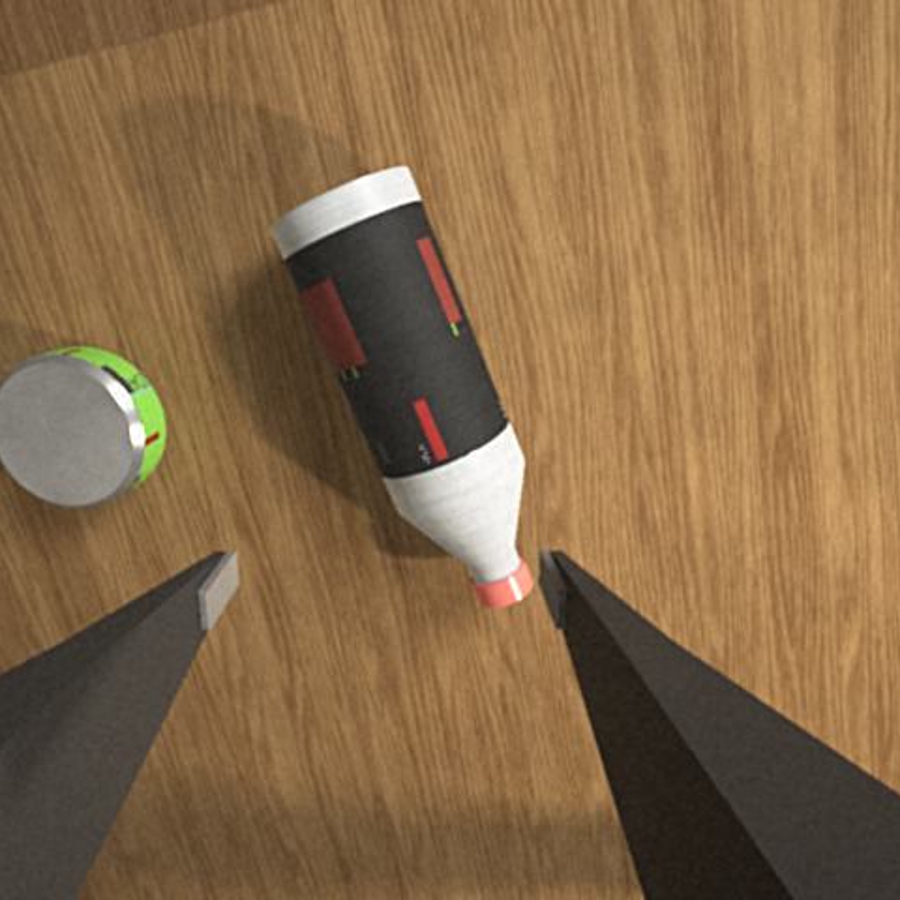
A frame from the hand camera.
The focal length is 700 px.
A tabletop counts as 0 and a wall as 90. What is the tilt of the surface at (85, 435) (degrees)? 0
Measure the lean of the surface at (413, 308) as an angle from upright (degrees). 62
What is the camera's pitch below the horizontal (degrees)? 74
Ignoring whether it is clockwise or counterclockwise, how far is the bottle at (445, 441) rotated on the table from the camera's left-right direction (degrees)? 68
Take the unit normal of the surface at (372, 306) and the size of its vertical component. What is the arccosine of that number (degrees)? 1
